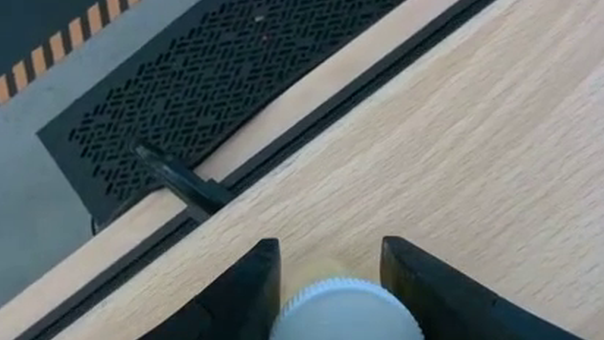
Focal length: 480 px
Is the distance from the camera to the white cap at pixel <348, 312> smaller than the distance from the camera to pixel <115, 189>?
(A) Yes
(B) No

(A)

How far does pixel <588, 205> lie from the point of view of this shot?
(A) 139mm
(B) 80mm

(A)

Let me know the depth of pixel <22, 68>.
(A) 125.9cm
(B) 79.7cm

(A)

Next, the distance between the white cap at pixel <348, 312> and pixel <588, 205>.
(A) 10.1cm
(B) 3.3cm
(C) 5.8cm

(A)

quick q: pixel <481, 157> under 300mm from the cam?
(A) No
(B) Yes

(B)

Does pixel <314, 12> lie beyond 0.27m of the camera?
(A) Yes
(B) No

(A)

